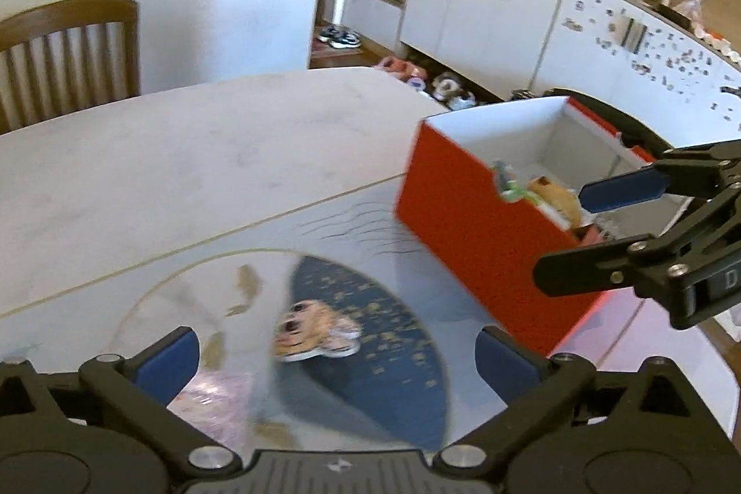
Prompt: If someone pokes the left side of the wooden chair seen at [55, 56] from the camera's perspective, does it slide closer or farther with respect to the small toy seen at [314, 328]?
Response: closer

Prompt: Sweeping your gaze up the frame from its lower edge, which would you notice first, the wooden chair seen at [55, 56] or the small toy seen at [314, 328]?
Response: the small toy

Prompt: If I poke the wooden chair seen at [55, 56] on its right side, will it slide toward the centre of the photo?
Response: no

Prompt: Reading the picture downward from its upper edge, which comes last, the pink packet seen at [211, 394] or the wooden chair seen at [55, 56]?
Response: the pink packet

Prompt: If this photo were printed on thin paper and viewed from the back against a light, which side would the pink packet seen at [211, 394] be on, left or right?
Response: right

